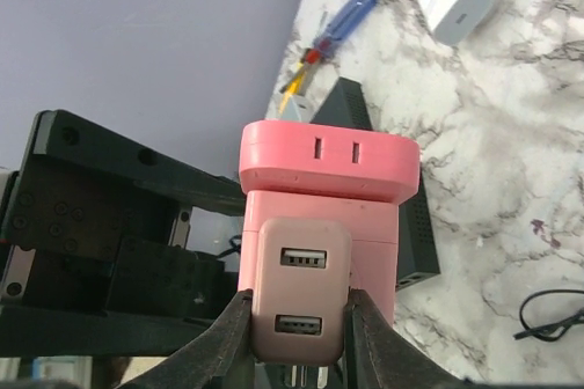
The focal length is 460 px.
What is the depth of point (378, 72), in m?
0.452
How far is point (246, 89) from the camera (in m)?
0.738
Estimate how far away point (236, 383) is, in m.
0.090
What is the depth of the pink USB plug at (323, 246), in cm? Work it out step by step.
Actual size ≈ 5.4 cm
Endpoints: (242, 237), (395, 255)
Size in the image = √((395 − 242)² + (255 − 237)²) = 154 px
Depth = focal length × actual size ÷ size in the image = 460 × 5.4 ÷ 154 = 16.1 cm
